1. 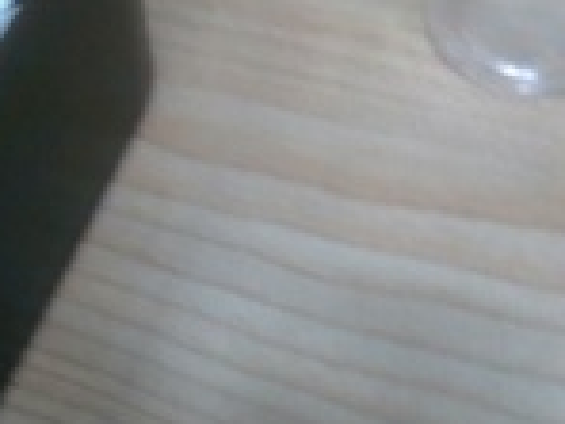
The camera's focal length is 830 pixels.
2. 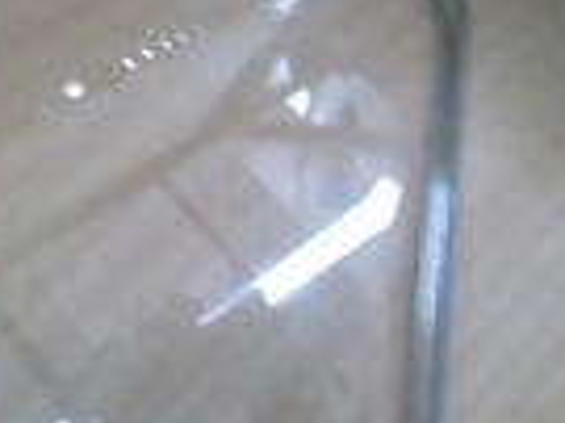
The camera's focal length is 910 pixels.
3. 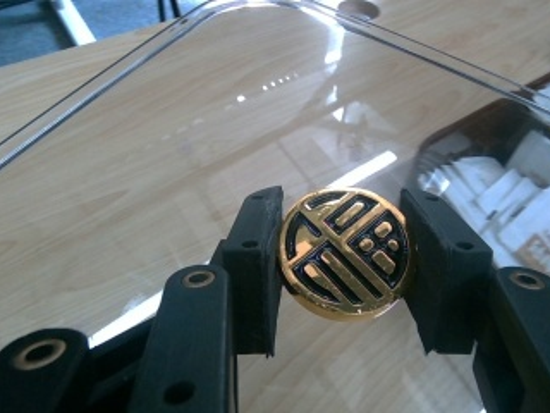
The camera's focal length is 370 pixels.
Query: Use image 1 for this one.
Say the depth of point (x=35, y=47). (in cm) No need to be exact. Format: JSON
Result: {"result_cm": 13}
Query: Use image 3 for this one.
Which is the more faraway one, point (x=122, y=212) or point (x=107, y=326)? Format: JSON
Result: {"result": "point (x=122, y=212)"}
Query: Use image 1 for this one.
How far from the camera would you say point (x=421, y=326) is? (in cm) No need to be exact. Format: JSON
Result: {"result_cm": 17}
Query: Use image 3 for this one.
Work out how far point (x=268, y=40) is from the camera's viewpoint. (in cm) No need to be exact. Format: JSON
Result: {"result_cm": 38}
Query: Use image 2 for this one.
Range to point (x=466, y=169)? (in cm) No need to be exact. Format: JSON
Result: {"result_cm": 16}
